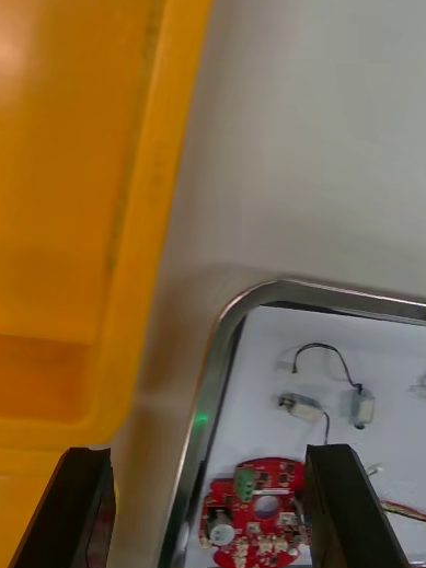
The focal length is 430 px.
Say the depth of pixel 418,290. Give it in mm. 280 mm, roughly.
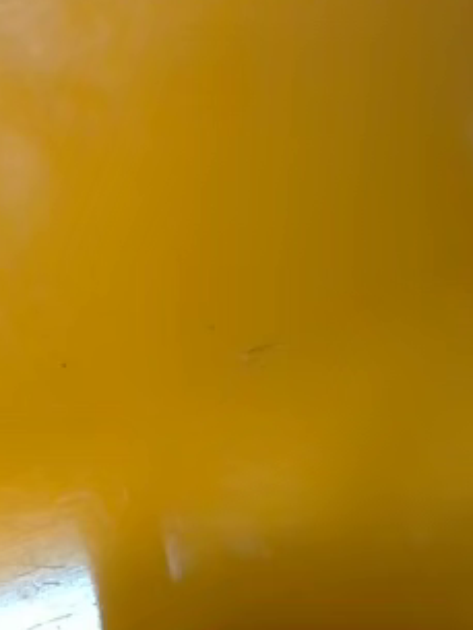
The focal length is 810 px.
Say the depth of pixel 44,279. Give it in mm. 83 mm, roughly.
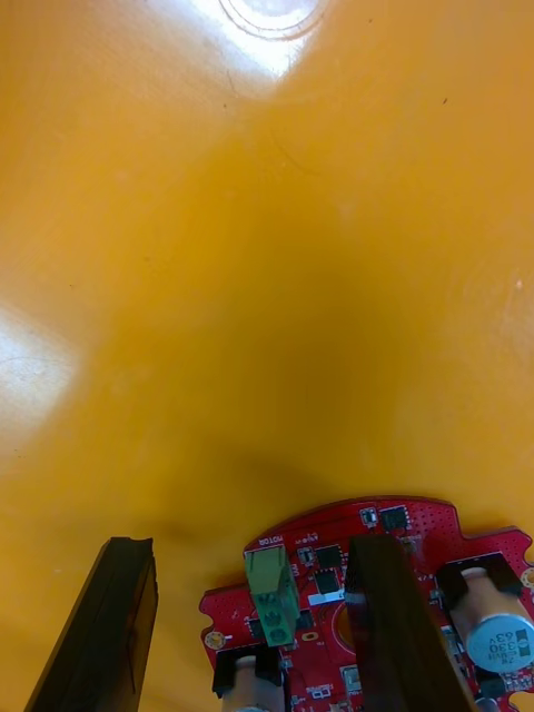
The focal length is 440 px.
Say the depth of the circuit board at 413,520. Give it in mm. 107 mm, roughly.
